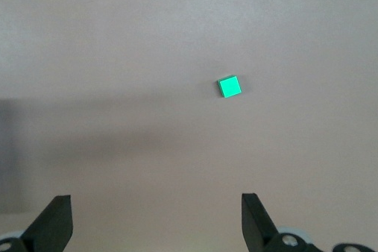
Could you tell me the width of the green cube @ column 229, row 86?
Best guess: 1.5 inches.
